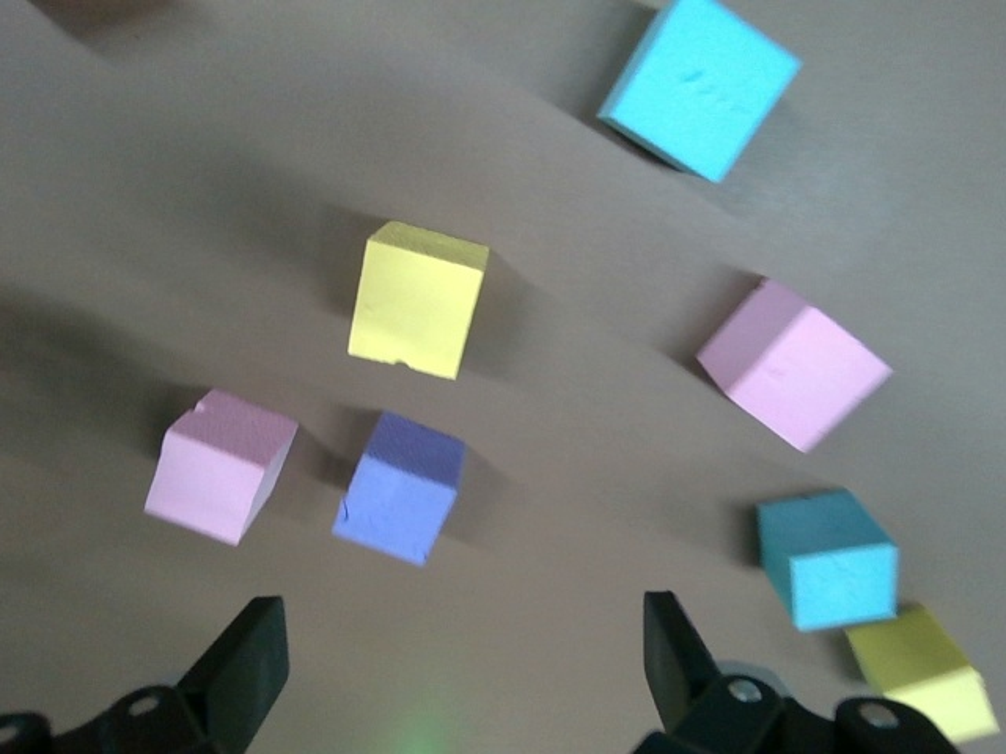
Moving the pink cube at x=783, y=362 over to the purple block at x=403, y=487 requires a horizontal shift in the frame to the left.
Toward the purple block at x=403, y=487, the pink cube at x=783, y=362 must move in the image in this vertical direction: down.
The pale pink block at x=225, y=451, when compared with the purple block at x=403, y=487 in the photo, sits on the left.
